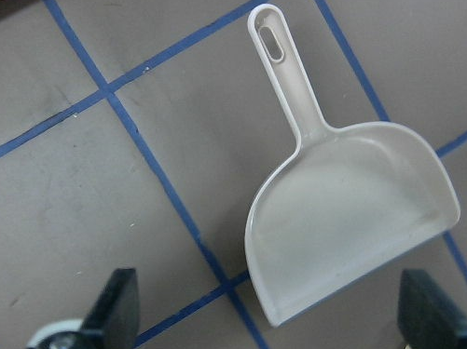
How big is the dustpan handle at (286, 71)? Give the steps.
Actual span ≈ 14.3 cm
Edges: (258, 5), (316, 140)
Apparent span = sqrt((316 - 258)^2 + (140 - 5)^2) = 147 px
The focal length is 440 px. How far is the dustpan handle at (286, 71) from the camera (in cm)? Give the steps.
Distance from the camera = focal length * actual span / apparent span = 440 * 14.3 / 147 = 42.8 cm
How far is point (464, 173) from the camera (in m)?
0.479
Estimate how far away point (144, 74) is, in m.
0.454
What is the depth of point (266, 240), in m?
0.442
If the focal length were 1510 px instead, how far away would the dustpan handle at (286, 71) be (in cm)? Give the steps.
Distance from the camera = focal length * actual span / apparent span = 1510 * 14.3 / 147 = 146.9 cm
